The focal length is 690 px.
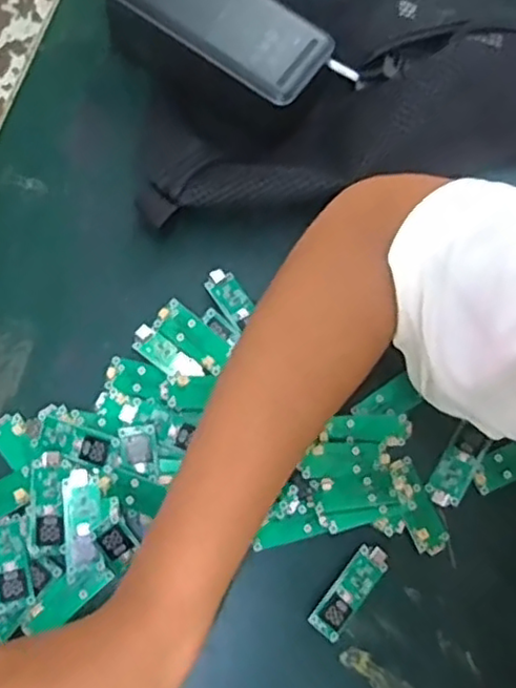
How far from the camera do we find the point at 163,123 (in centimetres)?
41.5

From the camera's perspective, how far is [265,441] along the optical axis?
318mm

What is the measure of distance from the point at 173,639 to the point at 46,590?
0.11 m

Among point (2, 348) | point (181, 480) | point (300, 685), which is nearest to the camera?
point (181, 480)

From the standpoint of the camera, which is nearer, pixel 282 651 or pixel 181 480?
pixel 181 480

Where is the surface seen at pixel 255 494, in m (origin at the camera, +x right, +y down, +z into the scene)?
(-0.001, 0.068, 0.313)

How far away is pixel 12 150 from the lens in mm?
422

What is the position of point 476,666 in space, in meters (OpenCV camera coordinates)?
(0.112, 0.165, 0.354)

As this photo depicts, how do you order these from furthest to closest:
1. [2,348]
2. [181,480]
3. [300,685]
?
[2,348], [300,685], [181,480]

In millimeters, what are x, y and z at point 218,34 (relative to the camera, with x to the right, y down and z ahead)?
(-22, -171, 388)

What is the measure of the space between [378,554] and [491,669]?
79mm

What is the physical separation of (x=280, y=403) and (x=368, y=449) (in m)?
0.08

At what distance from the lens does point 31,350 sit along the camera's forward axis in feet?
1.27

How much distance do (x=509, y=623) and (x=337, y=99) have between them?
30.5 centimetres

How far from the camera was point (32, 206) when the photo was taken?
0.41m

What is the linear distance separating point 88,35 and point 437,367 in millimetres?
309

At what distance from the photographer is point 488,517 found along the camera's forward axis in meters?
0.37

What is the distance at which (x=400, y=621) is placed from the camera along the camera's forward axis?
1.173 ft

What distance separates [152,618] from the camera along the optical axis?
10.71 inches

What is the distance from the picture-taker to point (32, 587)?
1.140 feet

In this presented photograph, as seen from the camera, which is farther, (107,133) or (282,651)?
(107,133)

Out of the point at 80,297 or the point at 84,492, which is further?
the point at 80,297

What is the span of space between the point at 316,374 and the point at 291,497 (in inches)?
3.12
